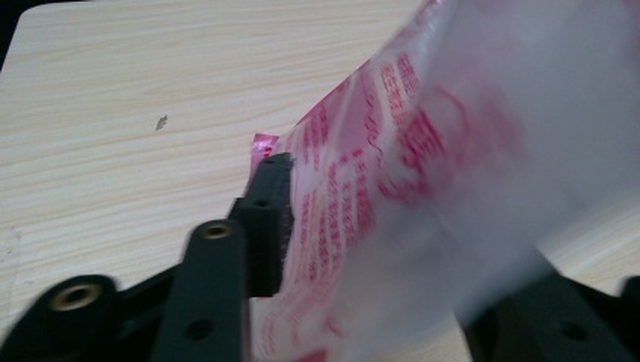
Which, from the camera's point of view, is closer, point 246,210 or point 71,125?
point 246,210

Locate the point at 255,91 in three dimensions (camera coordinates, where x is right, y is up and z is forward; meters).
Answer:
(-0.052, 0.073, 0.264)

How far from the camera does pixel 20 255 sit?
0.543 feet

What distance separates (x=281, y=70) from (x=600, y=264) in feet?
0.862

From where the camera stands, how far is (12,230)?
0.571 feet

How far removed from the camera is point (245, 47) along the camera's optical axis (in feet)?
1.002

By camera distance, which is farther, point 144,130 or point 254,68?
point 254,68

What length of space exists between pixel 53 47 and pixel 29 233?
0.641ft

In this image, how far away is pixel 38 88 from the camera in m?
0.247

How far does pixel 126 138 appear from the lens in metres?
0.222

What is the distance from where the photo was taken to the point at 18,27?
298 millimetres

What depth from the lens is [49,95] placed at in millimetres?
243

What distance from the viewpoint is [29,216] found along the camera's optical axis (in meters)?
0.180

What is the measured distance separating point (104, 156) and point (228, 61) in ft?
0.436

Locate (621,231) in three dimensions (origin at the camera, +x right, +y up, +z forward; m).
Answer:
(0.188, -0.031, 0.203)

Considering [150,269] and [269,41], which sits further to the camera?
[269,41]

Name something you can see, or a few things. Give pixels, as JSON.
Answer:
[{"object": "bag", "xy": [453, 113]}]

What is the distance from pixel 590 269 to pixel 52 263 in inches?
11.44
